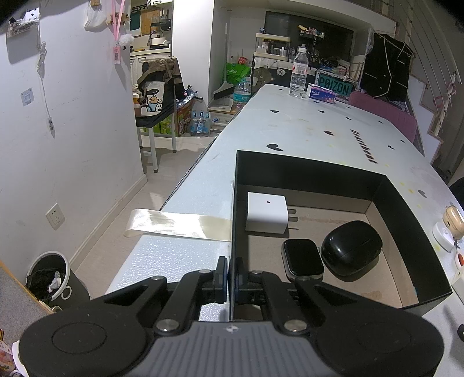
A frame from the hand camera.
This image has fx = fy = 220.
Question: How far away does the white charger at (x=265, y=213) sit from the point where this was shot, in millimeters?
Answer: About 210 millimeters.

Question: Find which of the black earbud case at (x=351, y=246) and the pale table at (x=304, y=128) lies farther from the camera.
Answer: The pale table is further.

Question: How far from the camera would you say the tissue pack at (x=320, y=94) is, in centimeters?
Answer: Its depth is about 78.2 centimeters.

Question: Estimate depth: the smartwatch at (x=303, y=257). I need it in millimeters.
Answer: Close to 191 millimeters.

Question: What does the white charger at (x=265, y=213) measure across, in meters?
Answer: Around 0.041 meters, I'd say.

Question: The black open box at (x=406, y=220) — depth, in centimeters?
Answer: Estimated at 18.0 centimeters.

